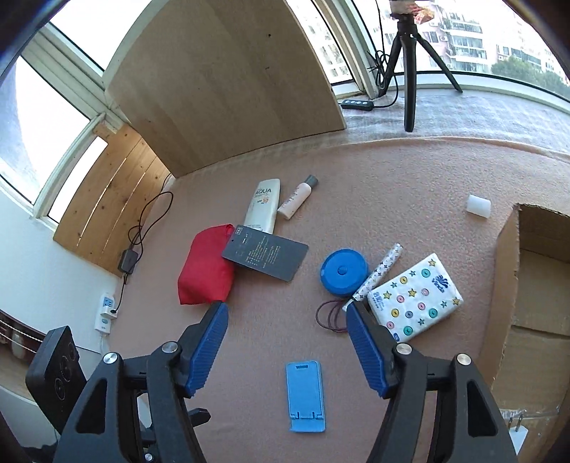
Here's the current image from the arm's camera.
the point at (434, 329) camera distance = 6 in.
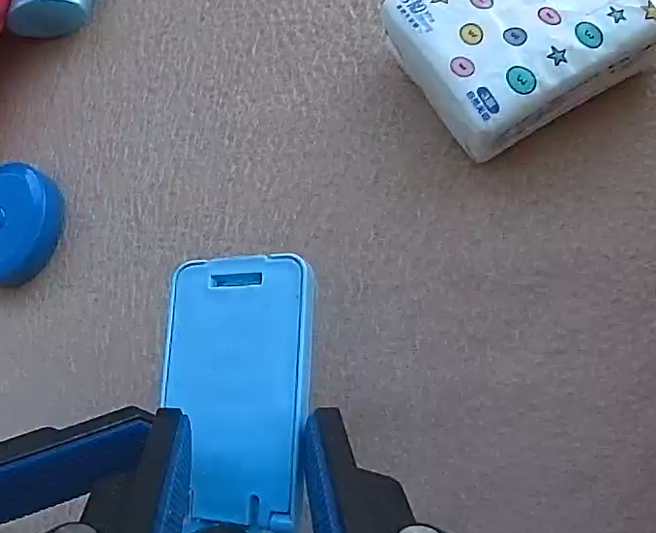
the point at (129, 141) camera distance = 8 in.
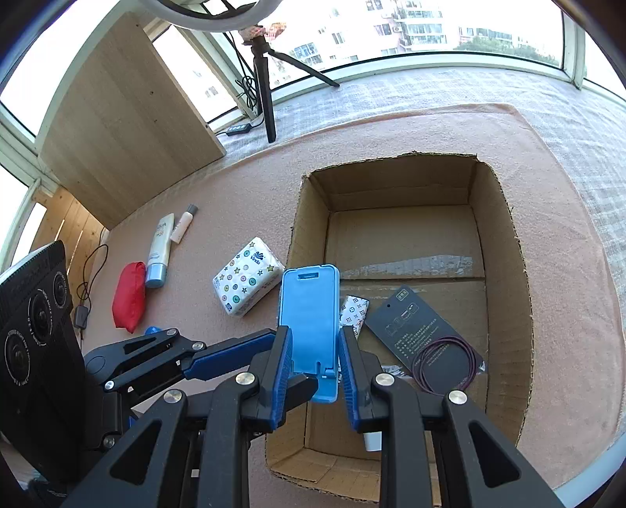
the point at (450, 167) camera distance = 7 in.
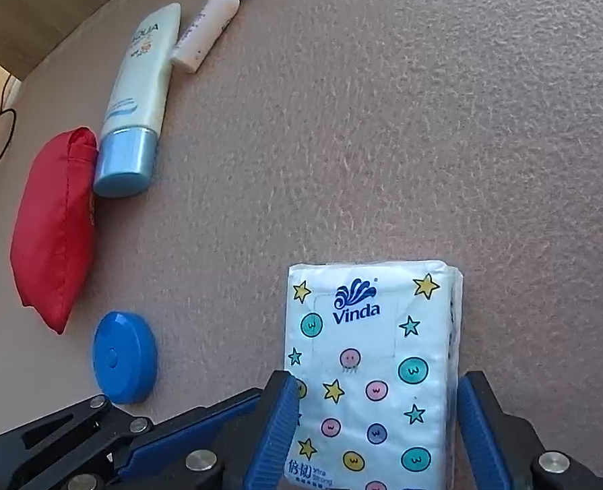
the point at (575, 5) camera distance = 5 in.
